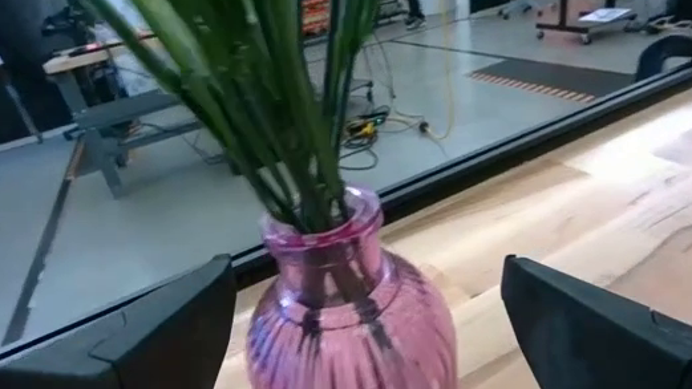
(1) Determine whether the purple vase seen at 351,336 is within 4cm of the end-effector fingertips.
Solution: Yes
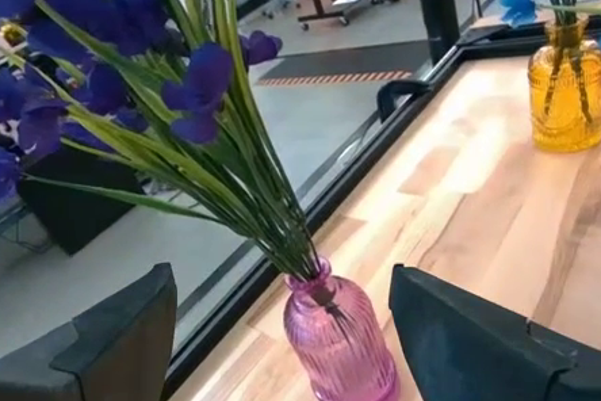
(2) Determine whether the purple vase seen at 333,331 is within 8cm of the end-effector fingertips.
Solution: No
